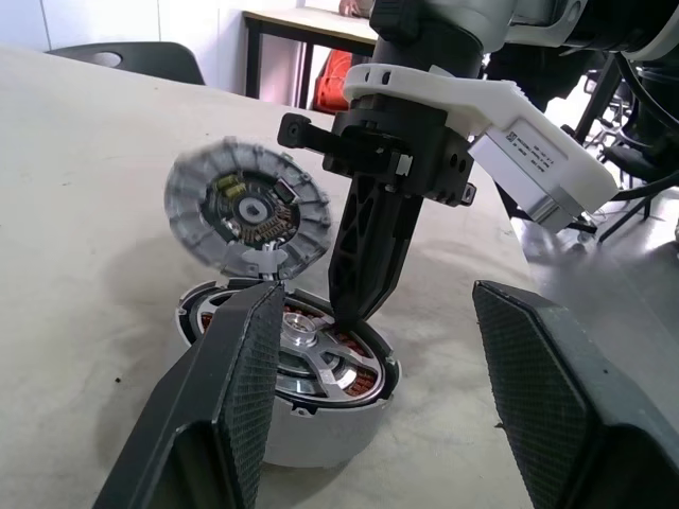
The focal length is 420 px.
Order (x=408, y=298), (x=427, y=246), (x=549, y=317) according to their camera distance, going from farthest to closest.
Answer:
1. (x=427, y=246)
2. (x=408, y=298)
3. (x=549, y=317)

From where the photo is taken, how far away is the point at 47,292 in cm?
21.0

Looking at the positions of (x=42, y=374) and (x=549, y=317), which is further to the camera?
(x=42, y=374)

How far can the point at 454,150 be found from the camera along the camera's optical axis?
6.57 inches

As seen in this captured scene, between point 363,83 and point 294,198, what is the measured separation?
0.211 feet

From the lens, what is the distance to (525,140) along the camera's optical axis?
0.131 meters

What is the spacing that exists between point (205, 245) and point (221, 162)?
0.125ft

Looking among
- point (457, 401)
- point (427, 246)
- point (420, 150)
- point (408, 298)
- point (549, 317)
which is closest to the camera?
point (549, 317)

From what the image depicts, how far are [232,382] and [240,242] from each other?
134 mm

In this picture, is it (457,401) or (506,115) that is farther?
(457,401)

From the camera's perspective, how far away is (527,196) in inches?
5.15

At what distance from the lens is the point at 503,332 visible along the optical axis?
3.44 inches

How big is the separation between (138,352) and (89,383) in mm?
24

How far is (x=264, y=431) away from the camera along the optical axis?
0.080m

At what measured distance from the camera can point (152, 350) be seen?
193 millimetres

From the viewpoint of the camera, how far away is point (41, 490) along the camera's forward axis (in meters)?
0.134

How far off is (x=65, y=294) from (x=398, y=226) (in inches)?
6.82

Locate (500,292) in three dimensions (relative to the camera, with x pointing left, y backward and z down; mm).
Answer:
(-36, -94, 8)

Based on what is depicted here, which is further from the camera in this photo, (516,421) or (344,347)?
(344,347)

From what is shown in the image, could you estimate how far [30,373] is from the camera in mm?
168

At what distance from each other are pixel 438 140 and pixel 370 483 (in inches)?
5.21

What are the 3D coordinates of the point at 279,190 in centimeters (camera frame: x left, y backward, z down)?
(3.0, -20.0, -3.2)

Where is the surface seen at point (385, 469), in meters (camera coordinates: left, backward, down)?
(-0.017, -0.162, 0.083)
